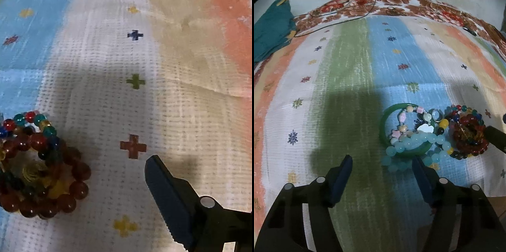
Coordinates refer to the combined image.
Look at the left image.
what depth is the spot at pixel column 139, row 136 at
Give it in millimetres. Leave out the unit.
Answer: 163
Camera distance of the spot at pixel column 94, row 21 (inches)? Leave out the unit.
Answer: 8.5
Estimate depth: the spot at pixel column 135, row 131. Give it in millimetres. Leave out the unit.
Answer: 164
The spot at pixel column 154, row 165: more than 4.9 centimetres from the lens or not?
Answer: Yep.
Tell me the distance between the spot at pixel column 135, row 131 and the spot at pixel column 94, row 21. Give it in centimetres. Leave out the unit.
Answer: 13.8
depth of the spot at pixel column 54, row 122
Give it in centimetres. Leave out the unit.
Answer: 16.2
